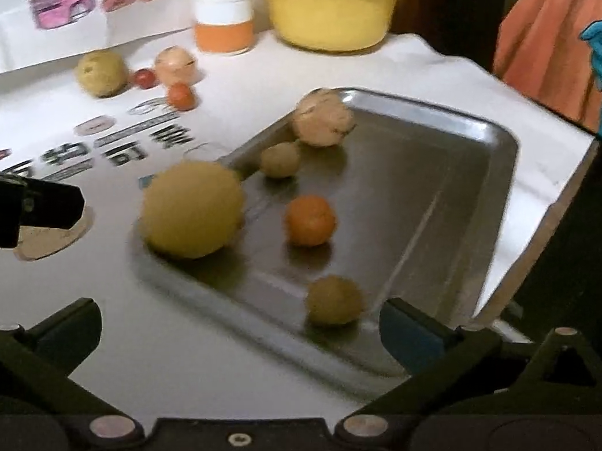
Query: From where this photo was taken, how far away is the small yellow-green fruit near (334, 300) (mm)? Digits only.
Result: 207
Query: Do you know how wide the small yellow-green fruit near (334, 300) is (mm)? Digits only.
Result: 30
